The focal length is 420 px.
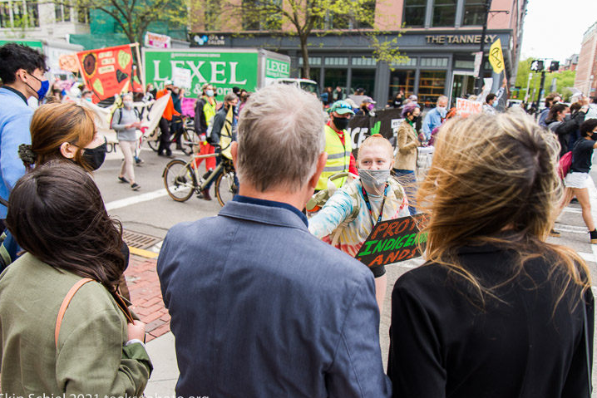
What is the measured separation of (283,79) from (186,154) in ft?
16.8

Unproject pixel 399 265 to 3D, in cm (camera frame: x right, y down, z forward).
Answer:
(131, 87, 538)

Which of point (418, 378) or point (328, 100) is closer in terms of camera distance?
point (418, 378)

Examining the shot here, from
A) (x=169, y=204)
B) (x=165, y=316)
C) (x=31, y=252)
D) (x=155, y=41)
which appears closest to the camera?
(x=31, y=252)

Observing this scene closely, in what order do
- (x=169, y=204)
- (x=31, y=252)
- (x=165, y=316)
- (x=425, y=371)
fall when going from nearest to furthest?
(x=425, y=371) → (x=31, y=252) → (x=165, y=316) → (x=169, y=204)

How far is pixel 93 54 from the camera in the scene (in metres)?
11.7

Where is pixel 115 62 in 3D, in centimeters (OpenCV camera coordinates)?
(-488, -365, 1118)

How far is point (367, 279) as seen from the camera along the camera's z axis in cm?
105

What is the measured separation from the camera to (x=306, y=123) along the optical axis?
1179 millimetres

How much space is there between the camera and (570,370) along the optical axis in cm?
117

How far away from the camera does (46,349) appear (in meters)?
1.34

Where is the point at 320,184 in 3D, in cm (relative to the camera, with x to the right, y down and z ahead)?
(26, -18, 494)

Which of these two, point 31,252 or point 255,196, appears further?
point 31,252

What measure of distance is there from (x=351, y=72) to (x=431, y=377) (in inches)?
1175

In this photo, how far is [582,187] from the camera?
6.50 meters

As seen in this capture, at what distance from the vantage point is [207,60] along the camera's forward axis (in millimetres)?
15683

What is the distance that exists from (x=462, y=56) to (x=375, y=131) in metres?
21.6

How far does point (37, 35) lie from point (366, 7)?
102 ft

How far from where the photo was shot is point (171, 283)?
121 cm

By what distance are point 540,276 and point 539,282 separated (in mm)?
16

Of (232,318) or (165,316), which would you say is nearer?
(232,318)

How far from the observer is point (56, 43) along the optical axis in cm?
1708

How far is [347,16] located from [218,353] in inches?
939
